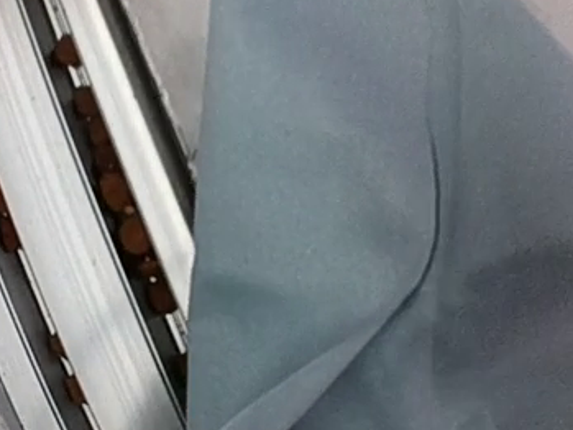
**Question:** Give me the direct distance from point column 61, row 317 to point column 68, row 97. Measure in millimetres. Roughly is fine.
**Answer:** 50 mm

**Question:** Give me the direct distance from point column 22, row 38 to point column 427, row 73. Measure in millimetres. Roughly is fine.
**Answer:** 89 mm

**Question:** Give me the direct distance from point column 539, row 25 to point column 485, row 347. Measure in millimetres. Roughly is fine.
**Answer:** 67 mm

